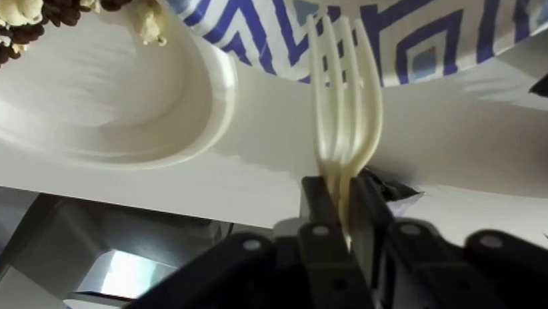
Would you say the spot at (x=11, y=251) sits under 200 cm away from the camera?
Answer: Yes.
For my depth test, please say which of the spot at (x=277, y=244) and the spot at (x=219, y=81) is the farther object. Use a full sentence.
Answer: Out of the spot at (x=277, y=244) and the spot at (x=219, y=81), the one further from the camera is the spot at (x=219, y=81).
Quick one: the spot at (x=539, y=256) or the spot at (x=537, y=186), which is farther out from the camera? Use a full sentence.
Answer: Given the spot at (x=537, y=186) and the spot at (x=539, y=256), the farther one from the lens is the spot at (x=537, y=186).
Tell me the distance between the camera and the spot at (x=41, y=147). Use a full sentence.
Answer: The spot at (x=41, y=147) has a depth from the camera of 34.1 cm.
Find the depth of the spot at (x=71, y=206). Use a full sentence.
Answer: Looking through the camera, the spot at (x=71, y=206) is about 132.9 cm away.
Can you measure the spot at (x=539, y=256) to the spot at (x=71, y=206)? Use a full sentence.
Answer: The spot at (x=71, y=206) lies at a distance from the spot at (x=539, y=256) of about 136.7 cm.
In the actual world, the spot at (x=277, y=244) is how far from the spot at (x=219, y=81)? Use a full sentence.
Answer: The 3D distance between the spot at (x=277, y=244) and the spot at (x=219, y=81) comes to 13.7 cm.
